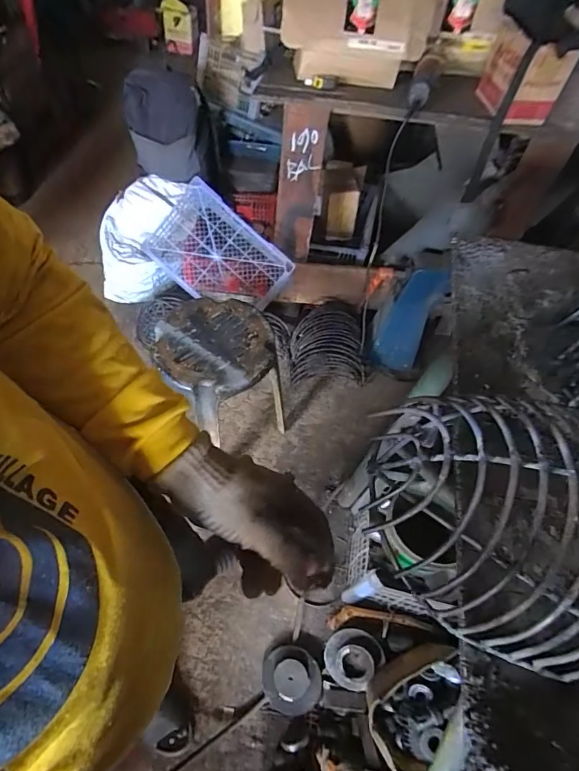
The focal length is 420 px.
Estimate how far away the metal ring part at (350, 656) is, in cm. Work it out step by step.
Edge pixels: (369, 633), (335, 684)
True size: about 14.5 cm
Size in pixels = sqrt((369 - 335)^2 + (684 - 633)^2) = 61 px
Depth = focal length * true size / size in pixels = 420 * 14.5 / 61 = 99.8 cm
